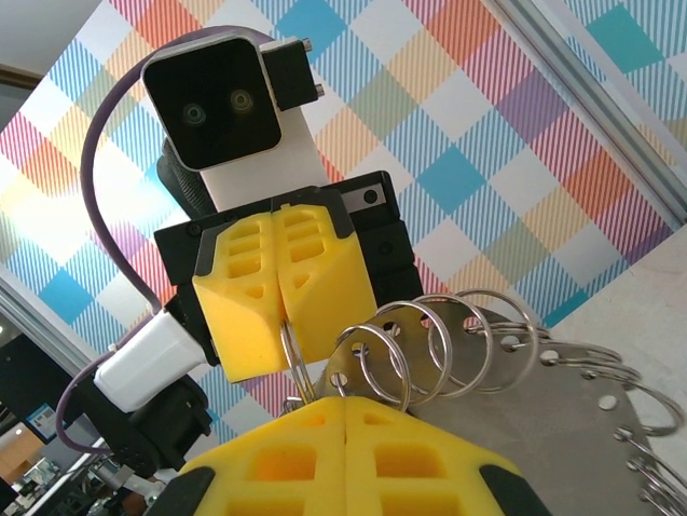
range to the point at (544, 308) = 30.6 in
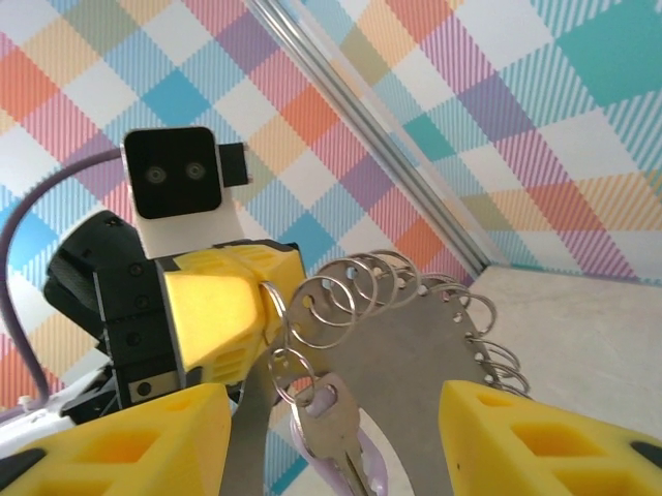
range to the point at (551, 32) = 16.0 in
